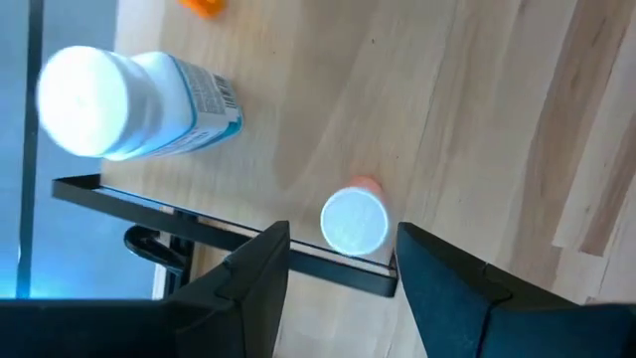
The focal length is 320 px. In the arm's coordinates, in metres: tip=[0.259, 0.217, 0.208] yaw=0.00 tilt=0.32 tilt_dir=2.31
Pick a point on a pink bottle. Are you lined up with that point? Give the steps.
Pink bottle: pixel (355, 219)
Where the gripper would land: (359, 217)
Offset right in the image ≈ -0.001 m
Offset up in the image ≈ -0.001 m
Image right, in the arm's axes = (cos(yaw), sin(yaw)) = (cos(0.00), sin(0.00)) = (1.000, 0.000)
Image up, in the arm's axes = (-sin(yaw), cos(yaw)) = (0.000, 1.000)
Move = offset right * image right + offset up * image up = -0.001 * (1.000, 0.000) + (-0.001) * (0.000, 1.000) = (-0.001, -0.001) m
Target = tip + move = (0.259, 0.217) + (-0.001, -0.001) = (0.258, 0.216) m
Length of the move = sqrt((-0.001)^2 + (-0.001)^2) = 0.001 m
Lined up (within 0.02 m)? 0.001 < 0.02, so yes
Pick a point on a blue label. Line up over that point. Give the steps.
Blue label: pixel (207, 130)
Where the gripper would land: (359, 217)
Offset right in the image ≈ -0.072 m
Offset up in the image ≈ 0.038 m
Image right, in the arm's axes = (cos(yaw), sin(yaw)) = (cos(0.00), sin(0.00)) = (1.000, 0.000)
Image up, in the arm's axes = (-sin(yaw), cos(yaw)) = (0.000, 1.000)
Move = offset right * image right + offset up * image up = -0.072 * (1.000, 0.000) + 0.038 * (0.000, 1.000) = (-0.072, 0.038) m
Target = tip + move = (0.259, 0.217) + (-0.072, 0.038) = (0.187, 0.255) m
Length of the move = sqrt((-0.072)^2 + 0.038^2) = 0.081 m
Lined up before moving (within 0.02 m)? 0.081 >= 0.02, so no
